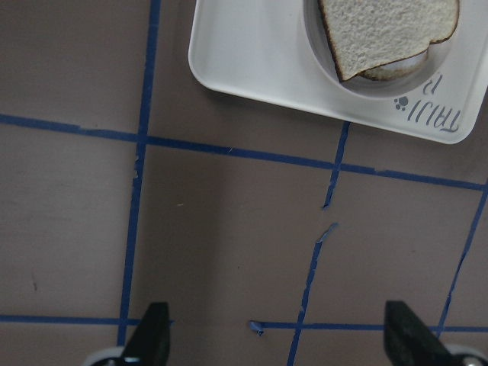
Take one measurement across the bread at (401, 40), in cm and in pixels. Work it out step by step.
True size ≈ 12.3 cm
Opposite edges: (328, 40), (444, 40)
Size in pixels = 444 - 328 = 116 px
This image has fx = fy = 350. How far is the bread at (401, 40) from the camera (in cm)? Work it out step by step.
Distance = focal length * true size / size in pixels = 350 * 12.3 / 116 = 37.1 cm
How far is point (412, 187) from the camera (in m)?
0.49
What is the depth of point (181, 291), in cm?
45.2
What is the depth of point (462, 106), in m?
0.47
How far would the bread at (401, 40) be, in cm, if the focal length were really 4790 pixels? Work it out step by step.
Distance = focal length * true size / size in pixels = 4790 * 12.3 / 116 = 507.9 cm
